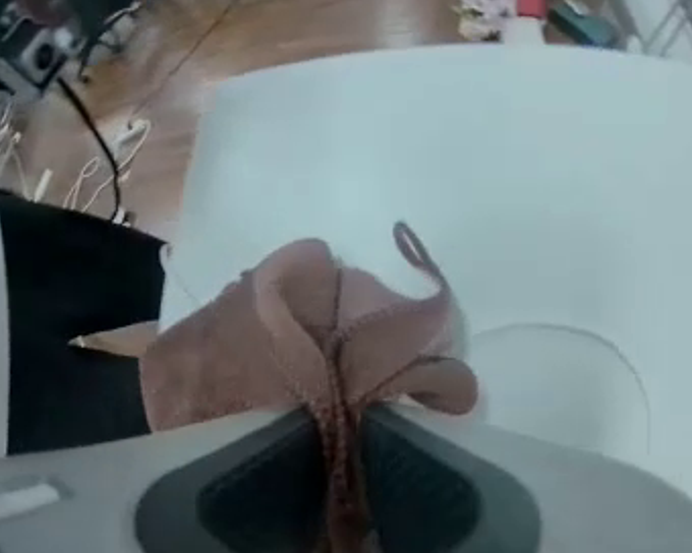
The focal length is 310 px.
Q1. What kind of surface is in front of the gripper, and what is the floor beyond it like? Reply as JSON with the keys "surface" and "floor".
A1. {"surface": "white table", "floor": "brown, wood-look"}

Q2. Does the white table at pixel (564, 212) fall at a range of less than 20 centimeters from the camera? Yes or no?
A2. Yes

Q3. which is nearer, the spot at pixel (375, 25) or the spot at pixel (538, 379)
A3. The spot at pixel (538, 379)

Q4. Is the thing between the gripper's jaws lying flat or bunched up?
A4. Bunched up

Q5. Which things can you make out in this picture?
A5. I can see a brownish-pink cloth held in a gripper, a white table, a black surface on the left, and some cables over a brown floor.

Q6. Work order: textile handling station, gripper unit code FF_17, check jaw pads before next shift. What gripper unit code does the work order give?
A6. The work order gives the gripper unit code as FF_17.

